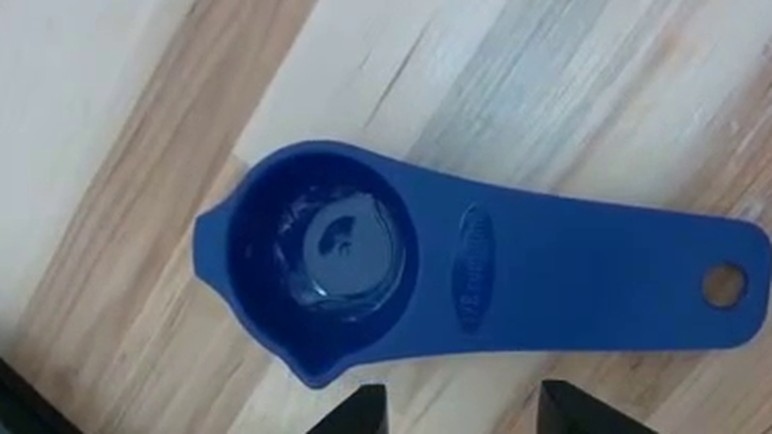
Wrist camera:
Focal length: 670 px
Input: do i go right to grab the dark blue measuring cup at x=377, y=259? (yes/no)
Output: No
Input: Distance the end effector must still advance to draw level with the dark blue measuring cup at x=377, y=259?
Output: 68 millimeters
